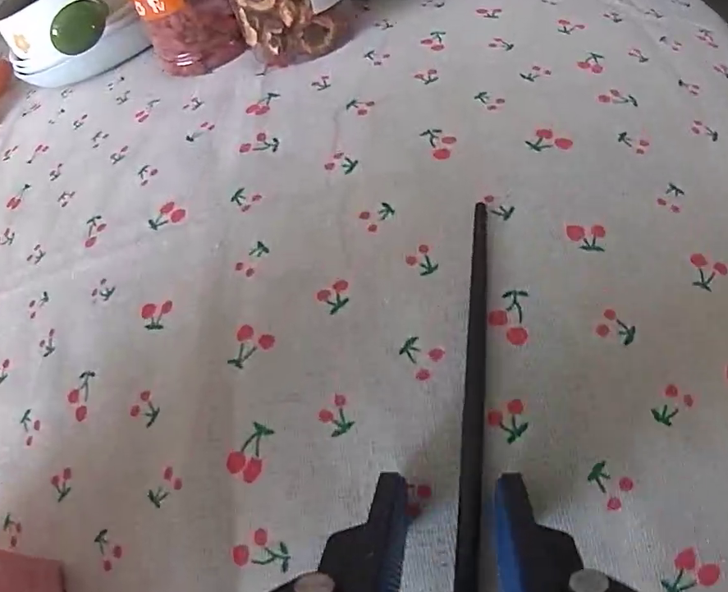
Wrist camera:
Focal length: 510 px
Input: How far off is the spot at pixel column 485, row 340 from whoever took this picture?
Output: roughly 13.9 centimeters
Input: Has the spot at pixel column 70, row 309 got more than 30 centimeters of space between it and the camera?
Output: nope
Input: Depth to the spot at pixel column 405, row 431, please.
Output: roughly 13.1 centimeters
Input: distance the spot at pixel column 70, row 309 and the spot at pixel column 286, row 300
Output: roughly 9.6 centimeters
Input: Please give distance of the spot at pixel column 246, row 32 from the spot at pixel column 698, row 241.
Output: roughly 21.9 centimeters
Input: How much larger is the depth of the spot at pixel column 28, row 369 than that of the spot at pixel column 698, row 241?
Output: roughly 2.7 centimeters
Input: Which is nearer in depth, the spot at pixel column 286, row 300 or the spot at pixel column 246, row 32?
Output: the spot at pixel column 286, row 300
